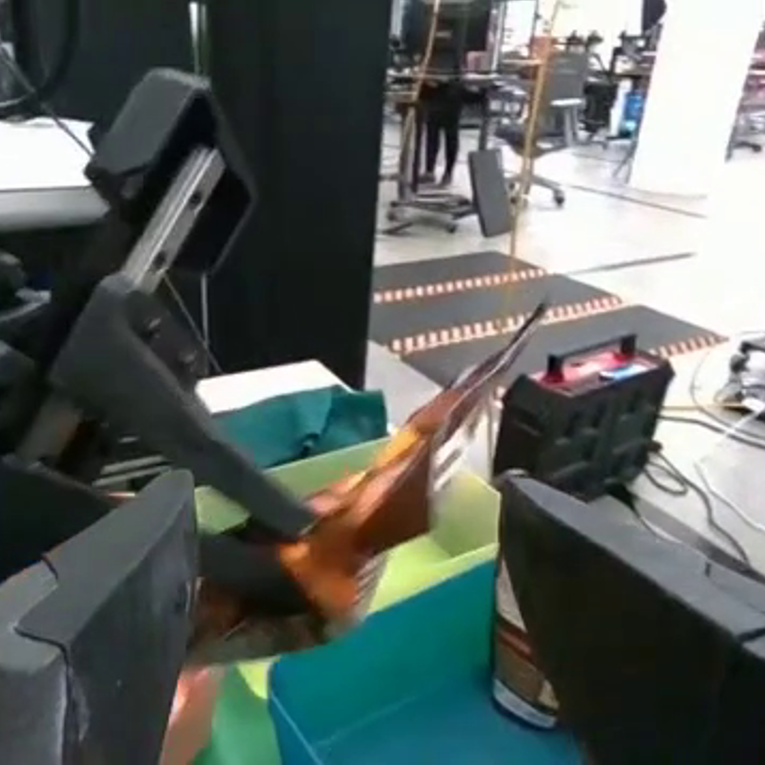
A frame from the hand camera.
Is the blue tray seen at column 381, row 701 left or right of the gripper, and by how much (inches)?
right by 1.4
how far till the fingertips are even with the blue tray seen at column 381, row 701
(in inches) Leave out the unit.
7.4
up/down in my cam frame to face the blue tray seen at column 381, row 701
down
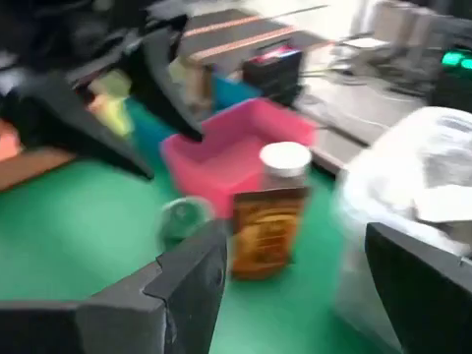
Is the brown packet seen at column 267, row 209 left or right of the gripper, and by how much (inches)?
left by 0.5
how far till the fingertips are even with the brown packet seen at column 267, row 209
(in inches) Leave out the unit.
6.5
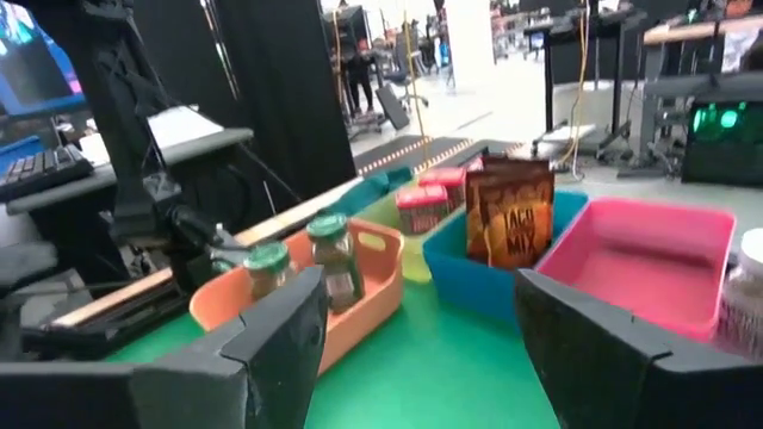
Is the blue tray seen at column 475, row 286 left or right of the gripper, and by how much (inches)?
right by 3.0
how far till the fingertips are even with the blue tray seen at column 475, row 286
(in inches) Leave out the unit.
9.6
